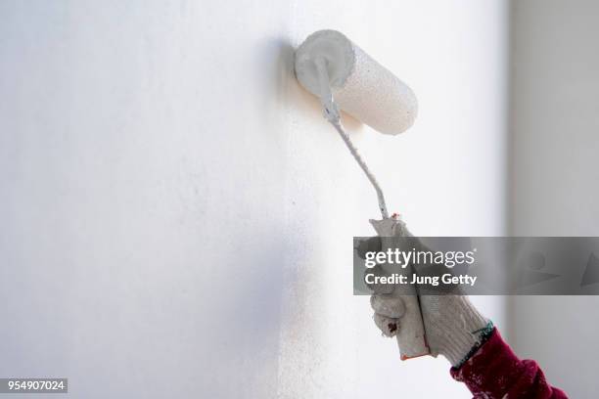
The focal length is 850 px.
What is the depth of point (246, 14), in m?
0.74
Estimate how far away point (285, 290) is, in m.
0.77
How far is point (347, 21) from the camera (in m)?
0.88
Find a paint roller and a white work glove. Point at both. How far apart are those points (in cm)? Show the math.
Paint roller: at (374, 110), depth ≈ 84.2 cm
White work glove: at (438, 320), depth ≈ 78.7 cm
Offset across the image ≈ 20.8 cm
Depth offset = 84.2 - 78.7 = 5.5 cm
Straight-line distance = √(offset across the image² + depth offset²) = √(20.8² + 5.5²) = 21.5 cm
